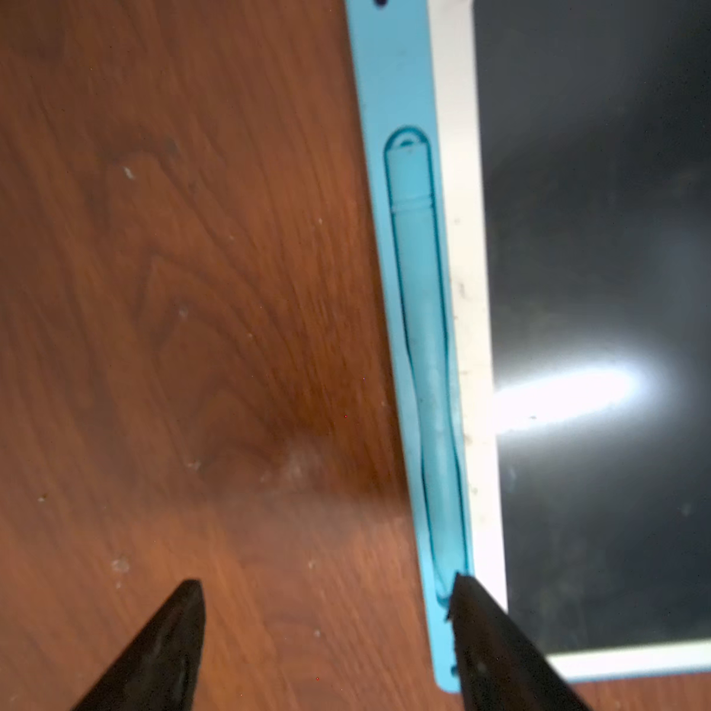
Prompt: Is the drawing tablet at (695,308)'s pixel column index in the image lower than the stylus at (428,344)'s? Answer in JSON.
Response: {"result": "no"}

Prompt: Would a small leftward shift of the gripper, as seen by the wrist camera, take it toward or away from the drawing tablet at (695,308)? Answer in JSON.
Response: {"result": "away from"}

